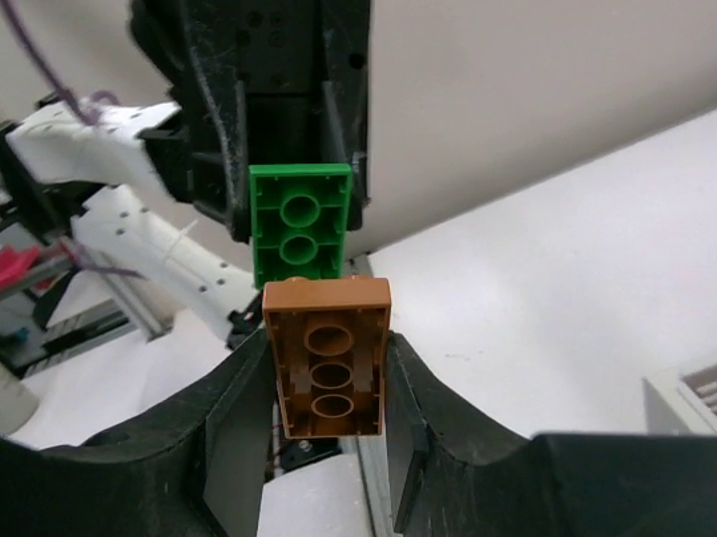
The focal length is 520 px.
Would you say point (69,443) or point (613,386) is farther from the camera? point (69,443)
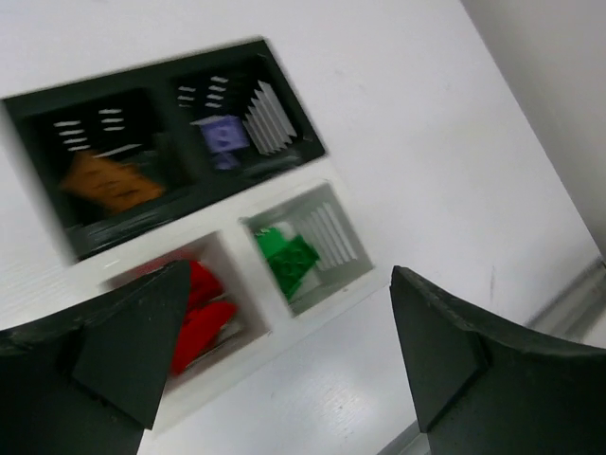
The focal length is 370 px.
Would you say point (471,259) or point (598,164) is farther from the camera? point (598,164)
